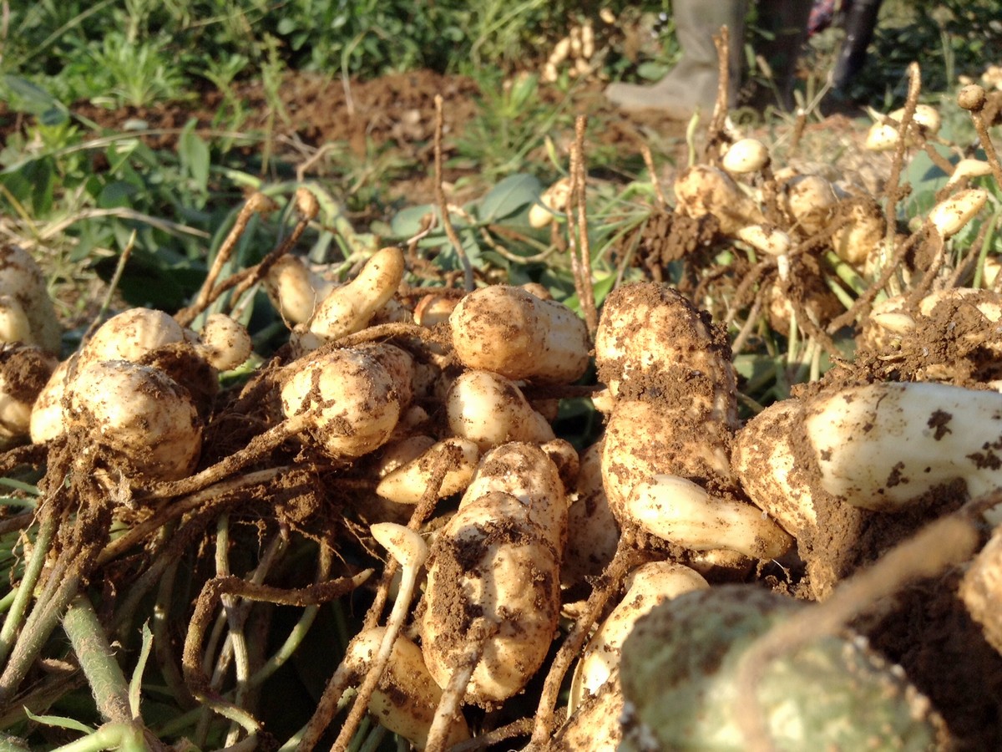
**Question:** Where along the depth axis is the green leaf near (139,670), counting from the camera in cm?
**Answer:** Roughly 17.1 centimeters.

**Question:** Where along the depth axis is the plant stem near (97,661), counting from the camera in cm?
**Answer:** Roughly 18.2 centimeters.

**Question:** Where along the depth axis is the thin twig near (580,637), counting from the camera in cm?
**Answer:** Roughly 18.2 centimeters.

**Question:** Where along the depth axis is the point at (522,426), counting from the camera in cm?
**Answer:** Roughly 21.7 centimeters.

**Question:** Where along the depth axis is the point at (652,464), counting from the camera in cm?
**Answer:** Roughly 19.3 centimeters.

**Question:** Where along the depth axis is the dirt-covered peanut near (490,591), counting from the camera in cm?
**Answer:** Roughly 18.2 centimeters.

